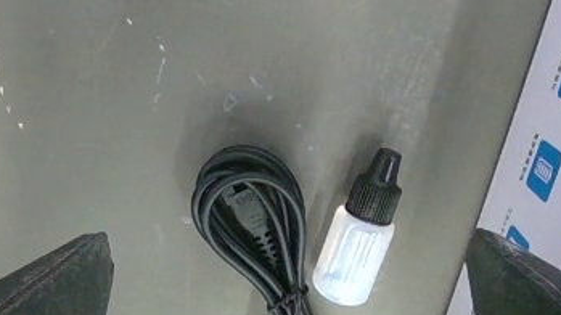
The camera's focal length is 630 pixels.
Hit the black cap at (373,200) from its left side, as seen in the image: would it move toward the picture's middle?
no
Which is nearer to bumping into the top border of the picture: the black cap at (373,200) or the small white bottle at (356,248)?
the black cap
